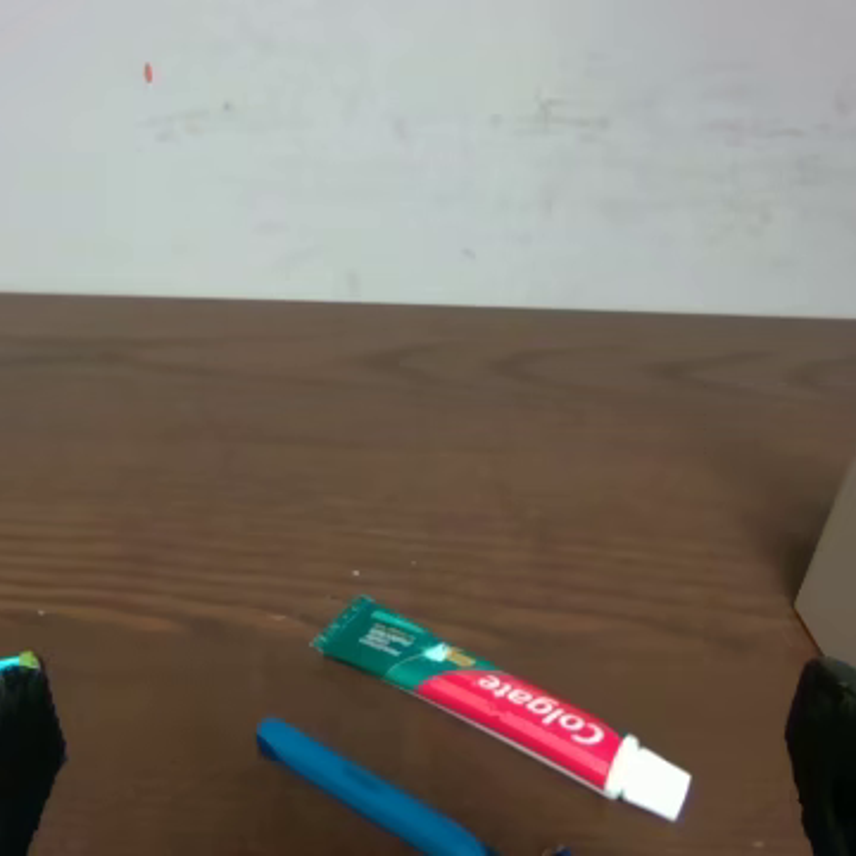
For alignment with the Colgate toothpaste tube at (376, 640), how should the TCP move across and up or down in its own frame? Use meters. Left by 0.012 meters / down by 0.139 meters
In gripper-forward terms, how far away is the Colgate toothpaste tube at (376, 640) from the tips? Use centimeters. Roughly 16.9 centimeters
